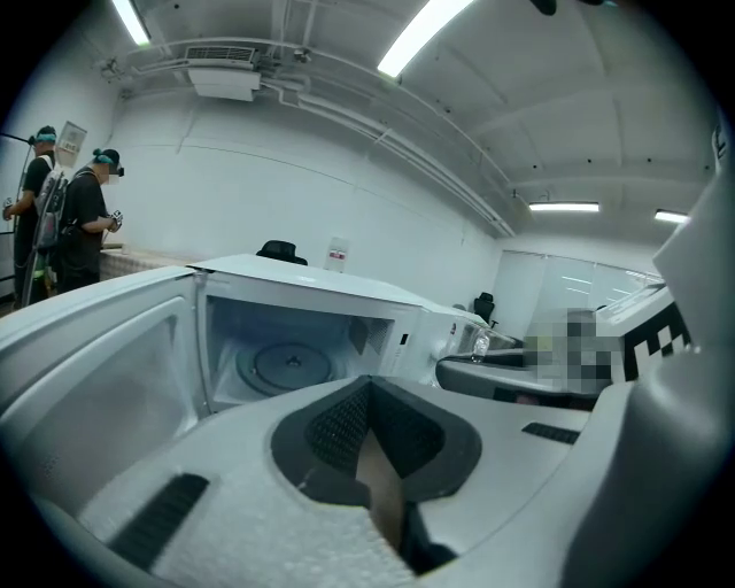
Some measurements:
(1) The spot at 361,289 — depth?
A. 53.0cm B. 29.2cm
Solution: B
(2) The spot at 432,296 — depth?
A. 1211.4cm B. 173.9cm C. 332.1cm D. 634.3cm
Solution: C
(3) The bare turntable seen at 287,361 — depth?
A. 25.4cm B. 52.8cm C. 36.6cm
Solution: C
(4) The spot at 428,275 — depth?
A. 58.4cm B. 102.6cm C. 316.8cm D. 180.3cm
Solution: C
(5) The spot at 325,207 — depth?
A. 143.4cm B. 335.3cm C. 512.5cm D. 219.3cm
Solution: D
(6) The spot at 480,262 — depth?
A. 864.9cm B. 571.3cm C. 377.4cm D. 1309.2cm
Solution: C
